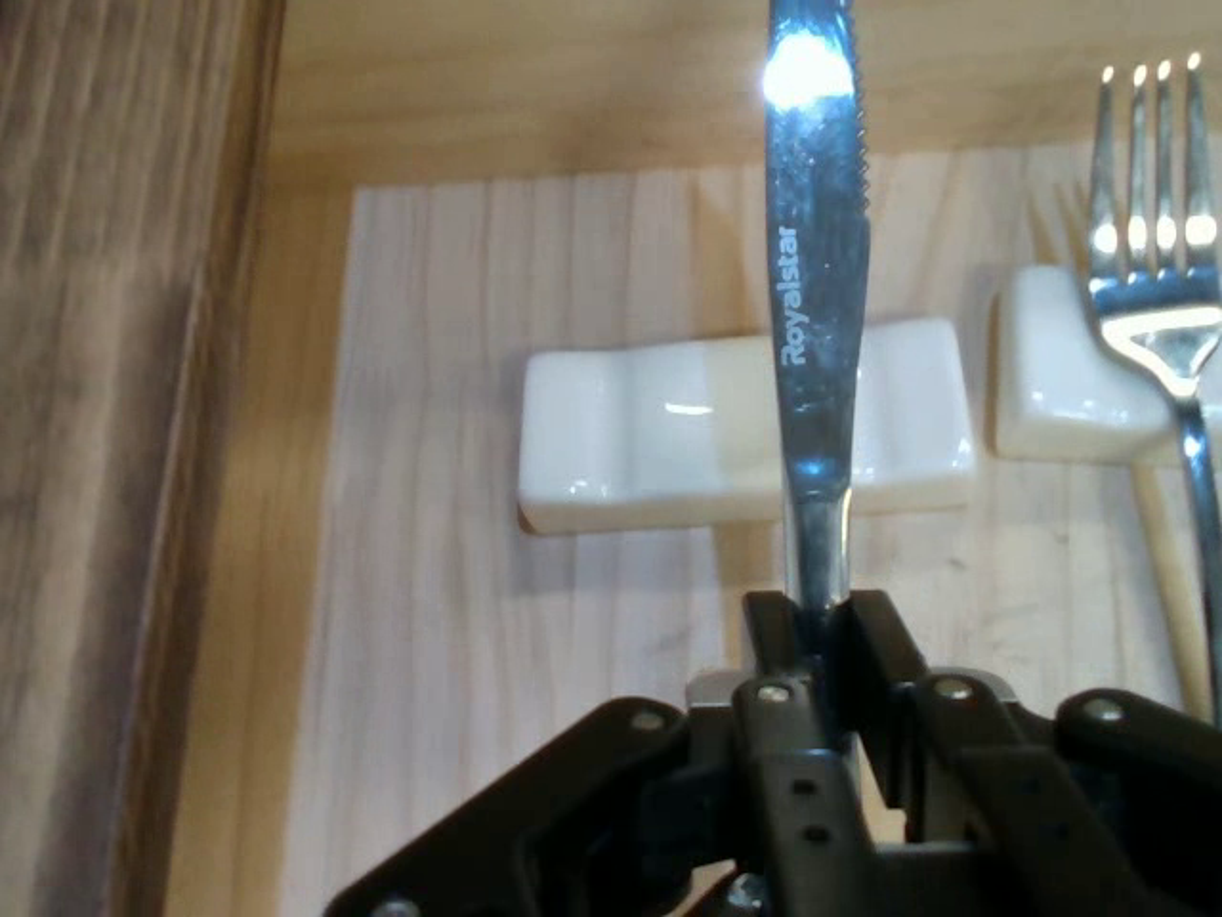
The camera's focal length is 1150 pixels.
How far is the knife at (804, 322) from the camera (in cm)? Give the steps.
True size ≈ 1.3 cm
Opposite edges: (771, 323), (861, 321)
Apparent size = sqrt((861 - 771)^2 + (323 - 321)^2) = 90 px
Distance = focal length * true size / apparent size = 1150 * 1.3 / 90 = 16.6 cm
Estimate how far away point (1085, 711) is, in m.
0.13
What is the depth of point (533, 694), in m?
0.28
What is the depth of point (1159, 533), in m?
0.26
